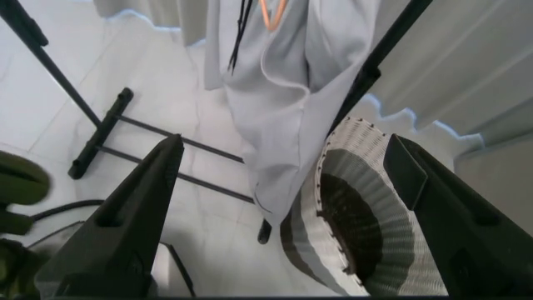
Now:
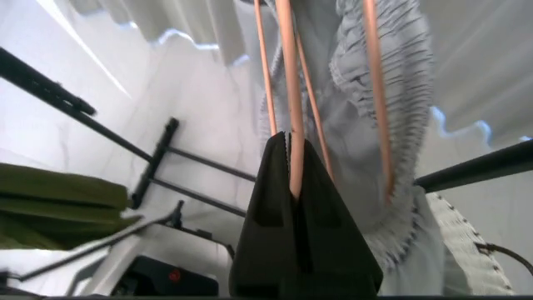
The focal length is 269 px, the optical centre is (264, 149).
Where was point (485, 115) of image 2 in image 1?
[408, 101]
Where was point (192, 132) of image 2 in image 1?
[147, 104]
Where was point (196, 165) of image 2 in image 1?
[151, 135]
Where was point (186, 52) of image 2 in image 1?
[143, 31]
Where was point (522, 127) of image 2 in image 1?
[437, 113]
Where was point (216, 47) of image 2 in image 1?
[177, 29]
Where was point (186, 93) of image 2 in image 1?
[142, 68]
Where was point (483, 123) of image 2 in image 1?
[409, 111]
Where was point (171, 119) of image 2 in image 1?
[125, 89]
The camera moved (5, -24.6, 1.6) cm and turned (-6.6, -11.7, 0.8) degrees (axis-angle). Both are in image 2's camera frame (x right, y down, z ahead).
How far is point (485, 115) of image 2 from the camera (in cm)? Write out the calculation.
Match in image 1: (408, 101)
Lens distortion: small
Without the rotation = (408, 101) rotated by (6.6, 11.7, -0.8) degrees = (494, 55)
Shift in y = 55 - 115 = -60 px
Pixels from centre = 55 - 149 = -94 px
Depth = (focal length * move down - pixels from centre * move ahead) / shift = (269 * (-24.6) - (-94) * 1.6) / (-60) = (-6617.4 - (-150.4)) / (-60) = -6467 / (-60) = 107.8 cm
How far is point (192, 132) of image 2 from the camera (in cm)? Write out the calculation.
Match in image 1: (147, 104)
Lens distortion: small
Without the rotation = (147, 104) rotated by (6.6, 11.7, -0.8) degrees = (205, 77)
Shift in y = 77 - 132 = -55 px
Pixels from centre = 77 - 149 = -72 px
Depth = (focal length * move down - pixels from centre * move ahead) / shift = (269 * (-24.6) - (-72) * 1.6) / (-55) = (-6617.4 - (-115.2)) / (-55) = -6502.2 / (-55) = 118.2 cm
